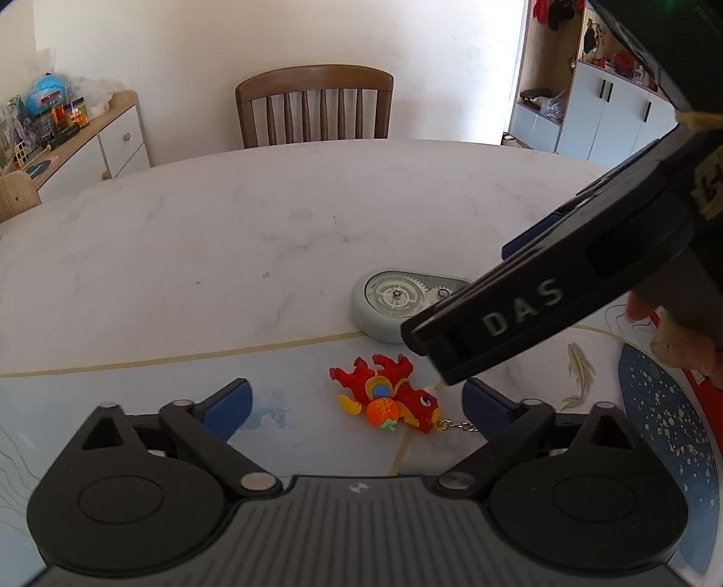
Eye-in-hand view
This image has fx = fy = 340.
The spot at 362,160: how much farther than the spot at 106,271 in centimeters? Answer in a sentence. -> With the spot at 106,271 set to zero depth, the spot at 362,160 sits at 13.1cm.
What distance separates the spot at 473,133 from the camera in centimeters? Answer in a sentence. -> The estimated depth of the spot at 473,133 from the camera is 110.9cm.
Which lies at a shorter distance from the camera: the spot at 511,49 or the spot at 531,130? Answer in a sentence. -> The spot at 511,49 and the spot at 531,130 differ in depth, and the closer of them is the spot at 511,49.
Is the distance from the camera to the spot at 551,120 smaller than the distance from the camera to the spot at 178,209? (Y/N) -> N.
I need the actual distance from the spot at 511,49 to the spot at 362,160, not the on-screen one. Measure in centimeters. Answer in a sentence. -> The real-world distance between the spot at 511,49 and the spot at 362,160 is approximately 104.8cm.
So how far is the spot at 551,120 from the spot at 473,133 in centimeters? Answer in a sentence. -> The distance separating the spot at 551,120 and the spot at 473,133 is roughly 159.5cm.
